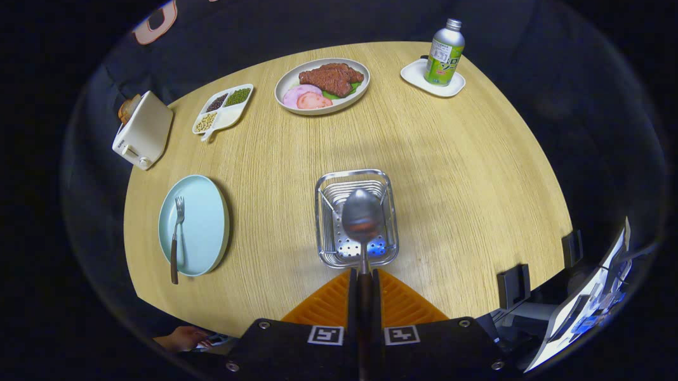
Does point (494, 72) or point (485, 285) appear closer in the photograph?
point (485, 285)

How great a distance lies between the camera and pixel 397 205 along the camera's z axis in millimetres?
296

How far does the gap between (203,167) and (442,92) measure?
0.556 m

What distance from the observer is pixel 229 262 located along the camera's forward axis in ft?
1.003

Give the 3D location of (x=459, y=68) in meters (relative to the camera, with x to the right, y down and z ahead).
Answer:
(0.312, -0.383, 0.398)

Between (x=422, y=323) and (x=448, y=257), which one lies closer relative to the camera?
(x=422, y=323)

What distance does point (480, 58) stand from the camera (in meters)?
0.514

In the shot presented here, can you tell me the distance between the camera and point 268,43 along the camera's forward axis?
1.741 feet

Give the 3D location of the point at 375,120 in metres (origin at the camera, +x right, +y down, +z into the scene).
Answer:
(0.065, -0.150, 0.361)

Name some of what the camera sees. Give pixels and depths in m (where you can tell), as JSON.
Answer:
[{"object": "divided dish", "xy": [223, 110], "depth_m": 0.432}, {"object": "fork", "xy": [174, 244]}, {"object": "pale blue plate", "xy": [204, 224], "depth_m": 0.327}, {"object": "toaster", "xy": [143, 130]}, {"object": "wire cutlery holder", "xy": [350, 248]}, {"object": "bottle", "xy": [444, 53], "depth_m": 0.277}]

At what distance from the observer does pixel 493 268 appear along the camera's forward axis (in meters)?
0.233

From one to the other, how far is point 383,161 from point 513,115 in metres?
0.359

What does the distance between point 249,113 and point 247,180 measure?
0.676 ft

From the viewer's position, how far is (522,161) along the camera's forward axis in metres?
0.285

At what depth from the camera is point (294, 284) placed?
27.8 cm

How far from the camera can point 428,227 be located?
0.277 metres

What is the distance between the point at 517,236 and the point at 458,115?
290 millimetres

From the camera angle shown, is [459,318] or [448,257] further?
[448,257]
